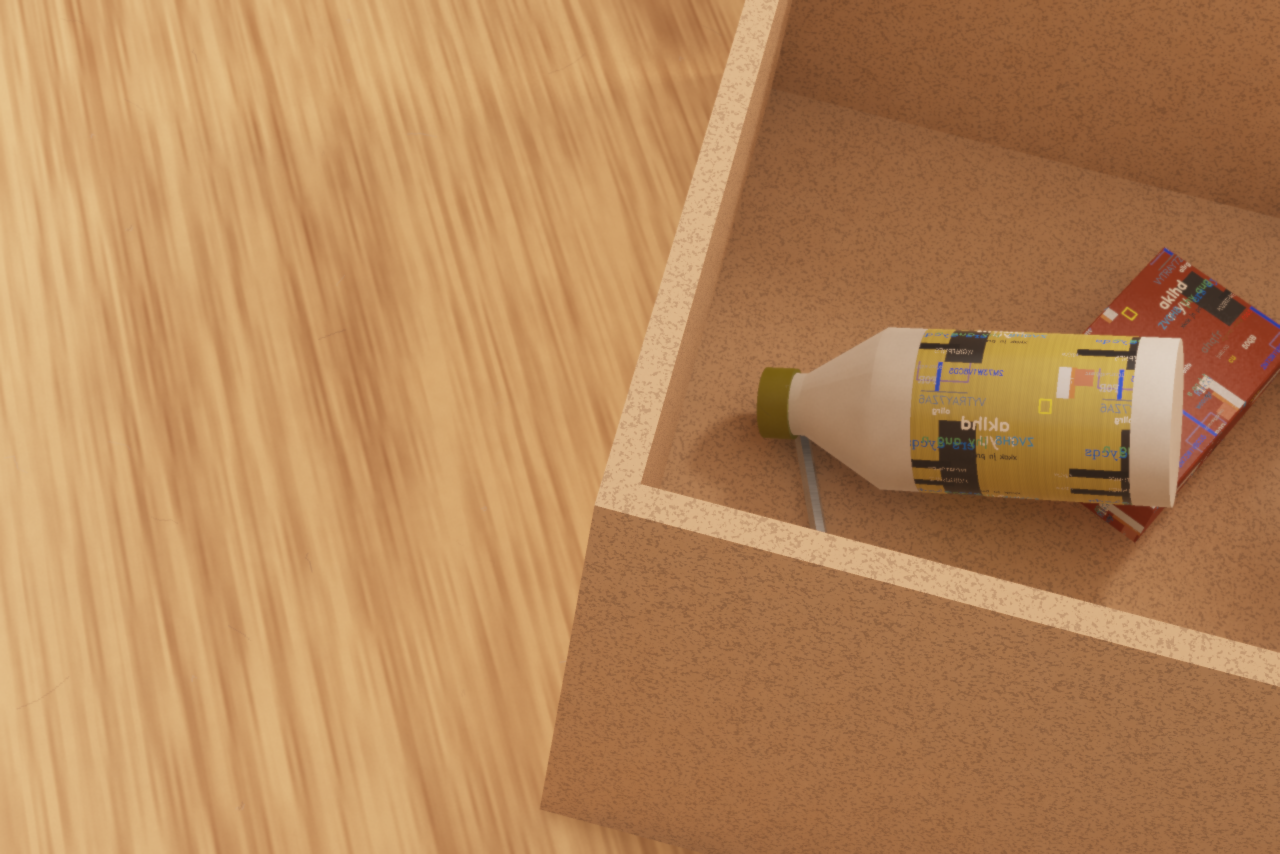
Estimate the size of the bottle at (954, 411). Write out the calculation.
Real span ≈ 17.1 cm
Edges: (757, 401), (1181, 423)
Apparent span = √((1181 − 757)² + (423 − 401)²) = 425 px
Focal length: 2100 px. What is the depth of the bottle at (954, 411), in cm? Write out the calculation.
Distance = focal length × real span ÷ apparent span = 2100 × 17.1 ÷ 425 = 84.5 cm
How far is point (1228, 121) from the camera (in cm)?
95.6
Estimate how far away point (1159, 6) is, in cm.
91.2
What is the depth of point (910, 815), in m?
0.723
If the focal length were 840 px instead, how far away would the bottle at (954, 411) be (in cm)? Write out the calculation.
Distance = focal length × real span ÷ apparent span = 840 × 17.1 ÷ 425 = 33.8 cm
